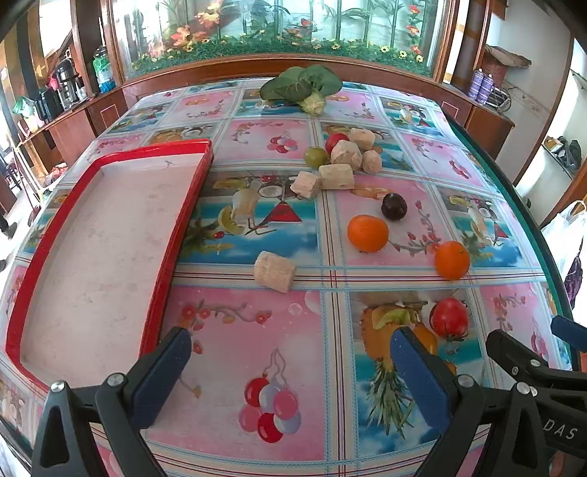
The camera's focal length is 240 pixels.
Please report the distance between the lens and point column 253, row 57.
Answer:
36.6 in
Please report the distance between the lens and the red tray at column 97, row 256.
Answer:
7.2 in
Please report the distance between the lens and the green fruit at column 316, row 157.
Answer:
10.1 in
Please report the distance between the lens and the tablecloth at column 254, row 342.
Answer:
6.0 in
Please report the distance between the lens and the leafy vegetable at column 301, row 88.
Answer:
13.7 in
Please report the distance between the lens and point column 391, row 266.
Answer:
7.7 in
